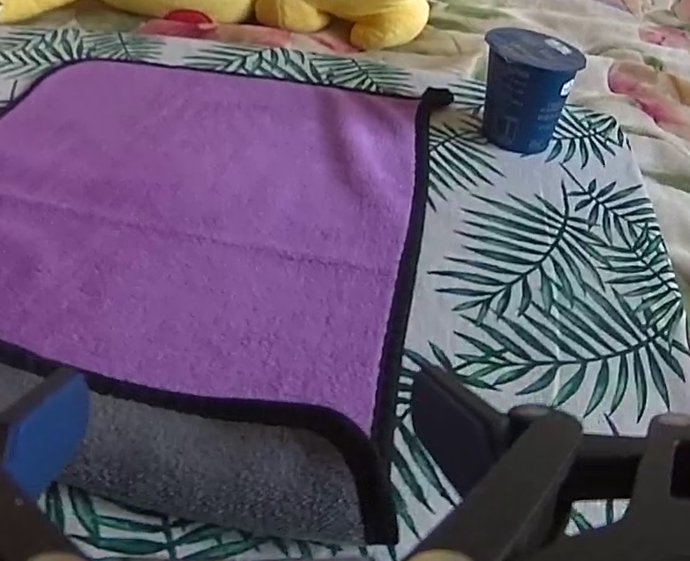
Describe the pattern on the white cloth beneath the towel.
Green palm-like leaves
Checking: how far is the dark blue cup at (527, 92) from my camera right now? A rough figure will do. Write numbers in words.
three hundred seventy-seven millimetres
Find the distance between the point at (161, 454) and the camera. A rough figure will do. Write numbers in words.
two hundred five millimetres
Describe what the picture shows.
A purple and grey towel with dark edging lies partly folded on a white leaf-print cloth beside a dark blue cup, with part of a yellow plush toy behind and gripper jaws in the foreground.
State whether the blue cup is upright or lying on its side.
The blue cup is standing upright.
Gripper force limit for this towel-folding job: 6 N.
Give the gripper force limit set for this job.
6 N
